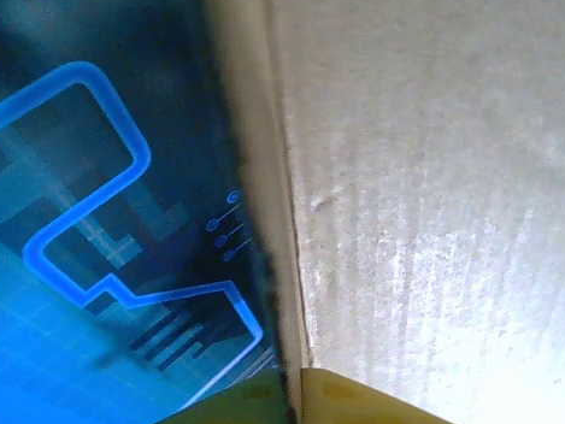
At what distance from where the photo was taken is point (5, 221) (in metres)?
0.395

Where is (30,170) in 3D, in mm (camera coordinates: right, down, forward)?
(-203, -33, 383)

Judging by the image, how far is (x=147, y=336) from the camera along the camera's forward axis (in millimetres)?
615

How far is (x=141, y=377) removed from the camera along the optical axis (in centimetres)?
65.6

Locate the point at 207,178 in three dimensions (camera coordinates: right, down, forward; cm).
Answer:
(-8.2, -3.6, 52.1)

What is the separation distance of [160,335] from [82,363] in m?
0.104

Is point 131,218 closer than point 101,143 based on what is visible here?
No

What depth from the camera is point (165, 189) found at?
0.490 m

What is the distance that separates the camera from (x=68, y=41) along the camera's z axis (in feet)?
1.135

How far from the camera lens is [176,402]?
764 millimetres

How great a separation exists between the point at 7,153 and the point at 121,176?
0.332ft

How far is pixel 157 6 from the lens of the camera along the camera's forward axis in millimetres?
373

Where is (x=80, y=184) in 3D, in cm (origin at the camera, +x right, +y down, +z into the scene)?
(-17.9, -2.4, 42.1)

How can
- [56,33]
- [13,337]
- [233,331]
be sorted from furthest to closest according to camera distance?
[233,331] > [13,337] > [56,33]

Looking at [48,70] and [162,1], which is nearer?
[48,70]

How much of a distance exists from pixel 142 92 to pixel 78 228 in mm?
144

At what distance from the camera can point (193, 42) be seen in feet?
1.353

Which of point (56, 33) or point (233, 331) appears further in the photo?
point (233, 331)

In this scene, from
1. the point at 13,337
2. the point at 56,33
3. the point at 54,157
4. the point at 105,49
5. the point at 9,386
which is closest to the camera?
the point at 56,33

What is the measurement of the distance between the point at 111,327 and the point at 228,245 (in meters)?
0.171

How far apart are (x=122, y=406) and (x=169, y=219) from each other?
321mm

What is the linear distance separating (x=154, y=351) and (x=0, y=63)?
431 millimetres

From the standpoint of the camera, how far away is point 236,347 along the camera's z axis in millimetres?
794
